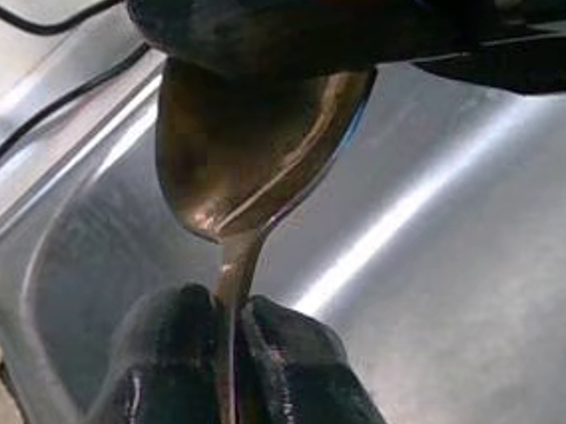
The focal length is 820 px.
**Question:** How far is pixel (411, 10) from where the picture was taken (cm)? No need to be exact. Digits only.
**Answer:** 8

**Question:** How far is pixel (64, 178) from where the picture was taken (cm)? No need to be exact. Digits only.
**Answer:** 45

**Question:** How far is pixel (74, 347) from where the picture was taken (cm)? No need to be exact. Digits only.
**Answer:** 36

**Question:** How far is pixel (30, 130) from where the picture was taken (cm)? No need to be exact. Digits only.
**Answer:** 51

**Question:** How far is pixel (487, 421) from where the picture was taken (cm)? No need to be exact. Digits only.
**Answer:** 41

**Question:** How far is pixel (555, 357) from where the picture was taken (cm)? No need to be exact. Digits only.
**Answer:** 42

